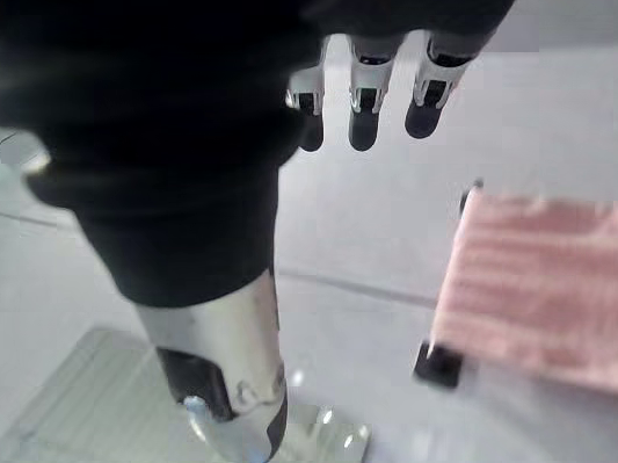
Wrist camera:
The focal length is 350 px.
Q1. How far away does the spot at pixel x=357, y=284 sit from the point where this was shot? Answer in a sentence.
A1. From the lens, the spot at pixel x=357, y=284 is about 731 mm away.

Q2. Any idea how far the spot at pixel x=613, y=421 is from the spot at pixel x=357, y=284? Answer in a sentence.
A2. The vector from the spot at pixel x=613, y=421 to the spot at pixel x=357, y=284 has a length of 439 mm.

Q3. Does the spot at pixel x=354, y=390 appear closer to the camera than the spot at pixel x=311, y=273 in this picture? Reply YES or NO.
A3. YES.

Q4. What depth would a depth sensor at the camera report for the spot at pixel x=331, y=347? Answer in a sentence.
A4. Seen from the camera, the spot at pixel x=331, y=347 lies at a depth of 644 mm.

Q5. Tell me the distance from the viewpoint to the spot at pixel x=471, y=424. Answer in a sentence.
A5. Looking through the camera, the spot at pixel x=471, y=424 is about 516 mm away.

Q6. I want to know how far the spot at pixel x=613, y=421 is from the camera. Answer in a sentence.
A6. The range from the camera to the spot at pixel x=613, y=421 is 473 mm.

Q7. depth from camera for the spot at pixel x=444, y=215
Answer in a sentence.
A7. Relative to the camera, the spot at pixel x=444, y=215 sits at a depth of 803 mm.

